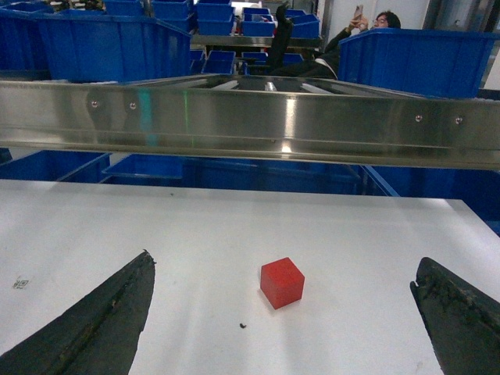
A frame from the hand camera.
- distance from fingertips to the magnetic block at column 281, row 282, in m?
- 0.232 meters in a straight line.
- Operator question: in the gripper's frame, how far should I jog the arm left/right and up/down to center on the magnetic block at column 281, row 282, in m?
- Shift 0.015 meters to the right and 0.169 meters down.
